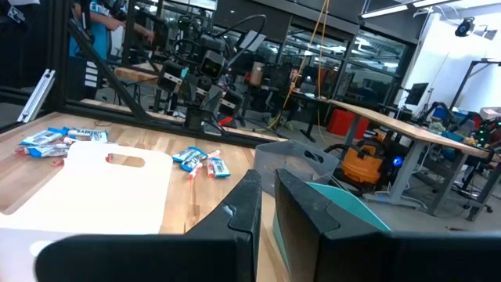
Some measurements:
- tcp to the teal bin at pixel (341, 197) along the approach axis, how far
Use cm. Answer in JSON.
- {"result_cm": 28}
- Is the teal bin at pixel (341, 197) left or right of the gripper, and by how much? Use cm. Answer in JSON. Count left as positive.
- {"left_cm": -15}
